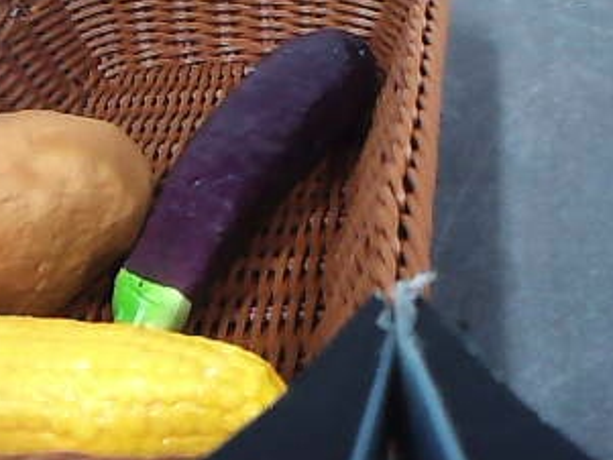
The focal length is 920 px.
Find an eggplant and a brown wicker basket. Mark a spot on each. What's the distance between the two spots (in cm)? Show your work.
Eggplant: pixel (306, 98), depth ≈ 32.8 cm
Brown wicker basket: pixel (131, 27), depth ≈ 41.4 cm
Gap in the image plane ≈ 9.5 cm
Depth gap = 41.4 - 32.8 = 8.6 cm
Distance = √(gap in the image plane² + depth gap²) = √(9.5² + 8.6²) = 12.8 cm
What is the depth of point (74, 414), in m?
0.21
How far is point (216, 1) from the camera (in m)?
0.41
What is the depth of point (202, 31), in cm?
41.5
